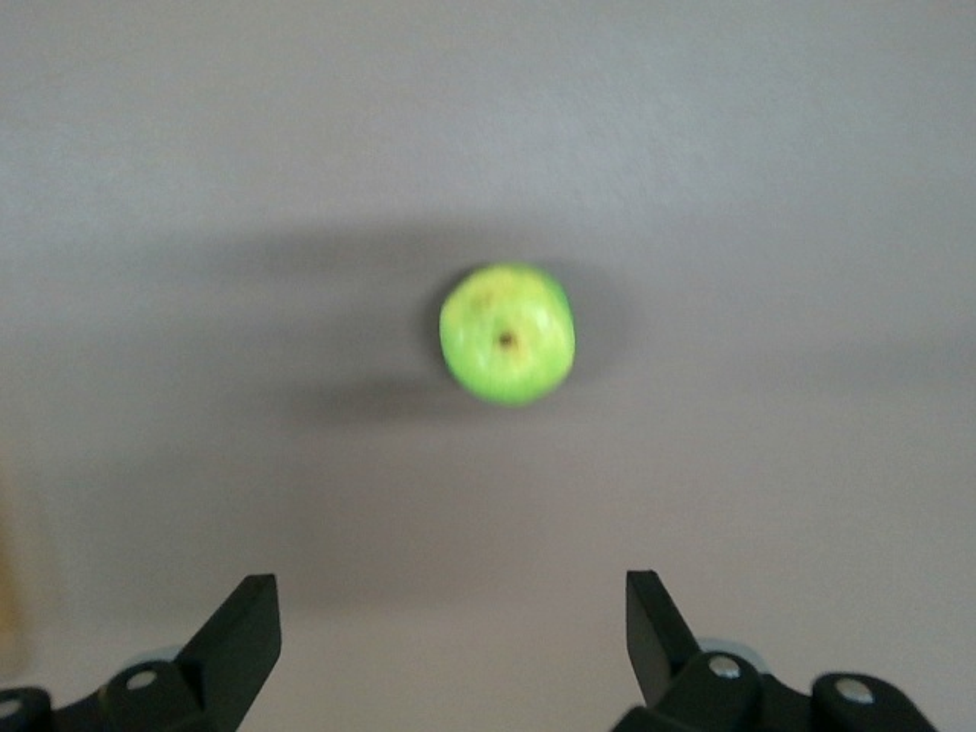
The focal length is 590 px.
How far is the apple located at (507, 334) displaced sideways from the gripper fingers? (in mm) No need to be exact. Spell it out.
twenty-one millimetres to the right
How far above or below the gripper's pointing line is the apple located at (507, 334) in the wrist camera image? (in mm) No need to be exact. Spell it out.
fifty-nine millimetres up
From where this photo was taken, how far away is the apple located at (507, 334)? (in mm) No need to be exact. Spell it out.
three hundred twenty-six millimetres
